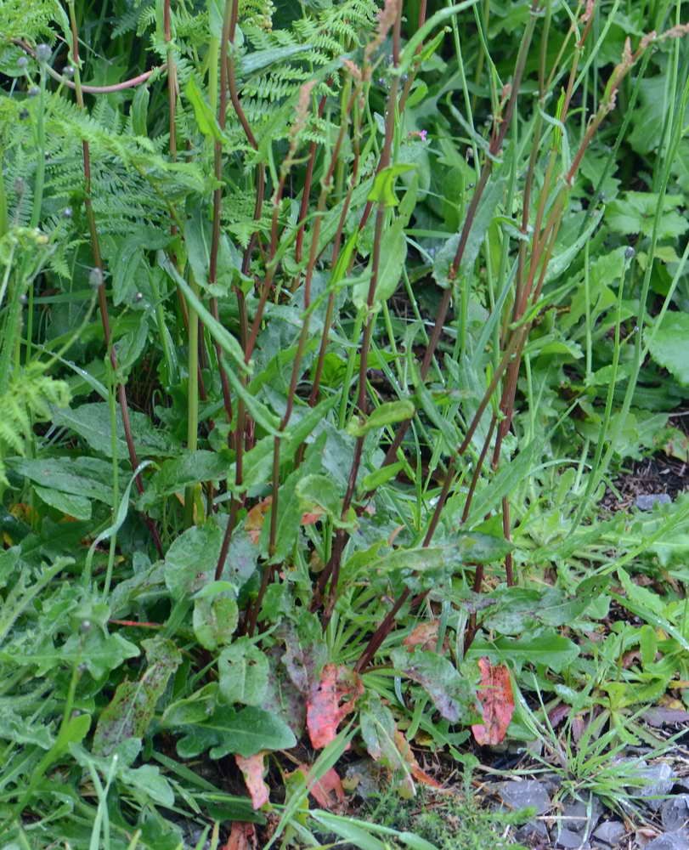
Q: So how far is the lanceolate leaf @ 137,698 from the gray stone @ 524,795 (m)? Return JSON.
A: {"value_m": 0.290}
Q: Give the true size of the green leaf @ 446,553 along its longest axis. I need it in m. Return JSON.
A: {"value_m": 0.095}
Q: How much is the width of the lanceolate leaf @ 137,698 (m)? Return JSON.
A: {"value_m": 0.029}
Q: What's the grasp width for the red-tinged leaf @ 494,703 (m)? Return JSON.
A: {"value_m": 0.024}
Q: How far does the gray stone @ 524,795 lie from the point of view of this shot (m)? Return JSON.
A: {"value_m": 1.078}
